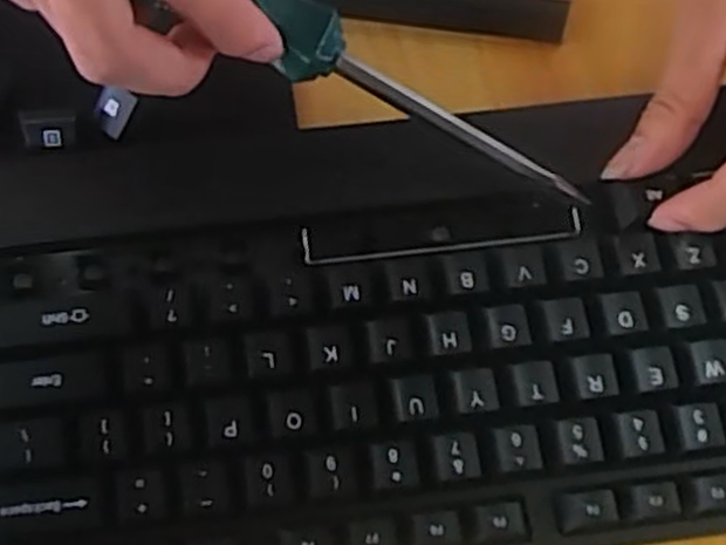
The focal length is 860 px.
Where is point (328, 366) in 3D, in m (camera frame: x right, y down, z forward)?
(-0.011, 0.029, 0.266)

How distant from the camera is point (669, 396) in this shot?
274 mm

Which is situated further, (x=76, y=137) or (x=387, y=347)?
(x=76, y=137)

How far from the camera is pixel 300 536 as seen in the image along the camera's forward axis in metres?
0.248

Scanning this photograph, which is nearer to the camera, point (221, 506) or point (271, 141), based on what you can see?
point (221, 506)

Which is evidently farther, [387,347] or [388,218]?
[388,218]

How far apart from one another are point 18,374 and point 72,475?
36 mm

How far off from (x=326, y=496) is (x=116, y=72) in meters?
0.135

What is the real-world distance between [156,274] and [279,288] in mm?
45

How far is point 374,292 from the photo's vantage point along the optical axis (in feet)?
0.904

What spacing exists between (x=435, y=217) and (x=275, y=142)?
6.5 cm

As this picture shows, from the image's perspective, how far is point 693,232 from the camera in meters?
0.291

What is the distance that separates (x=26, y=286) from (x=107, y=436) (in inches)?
2.49

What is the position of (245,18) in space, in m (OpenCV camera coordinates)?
(-0.034, -0.071, 0.240)

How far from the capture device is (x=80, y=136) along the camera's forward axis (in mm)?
298

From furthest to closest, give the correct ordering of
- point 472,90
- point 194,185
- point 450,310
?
point 472,90
point 194,185
point 450,310

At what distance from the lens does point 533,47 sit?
34.2cm

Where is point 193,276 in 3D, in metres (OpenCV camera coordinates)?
(-0.058, 0.001, 0.287)

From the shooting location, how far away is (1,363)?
256 millimetres

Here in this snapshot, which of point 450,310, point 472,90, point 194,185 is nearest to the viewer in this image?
point 450,310

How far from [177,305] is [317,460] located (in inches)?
2.60

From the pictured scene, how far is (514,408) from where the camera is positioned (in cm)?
26.8

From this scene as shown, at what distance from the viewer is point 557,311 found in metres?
0.280
